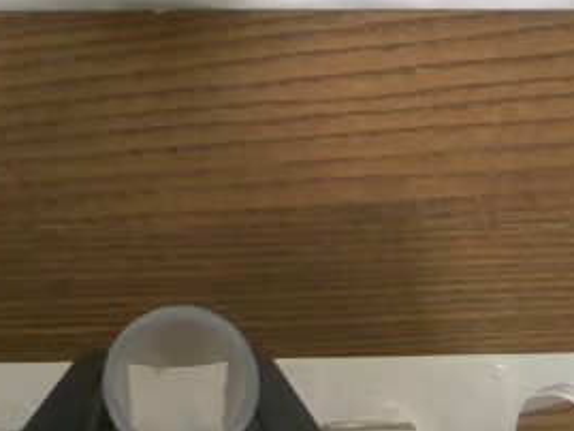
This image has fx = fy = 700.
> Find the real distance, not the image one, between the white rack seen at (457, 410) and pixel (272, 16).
17.9 cm
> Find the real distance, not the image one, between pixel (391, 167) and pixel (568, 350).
7.6 cm
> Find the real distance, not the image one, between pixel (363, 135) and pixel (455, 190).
3.5 cm
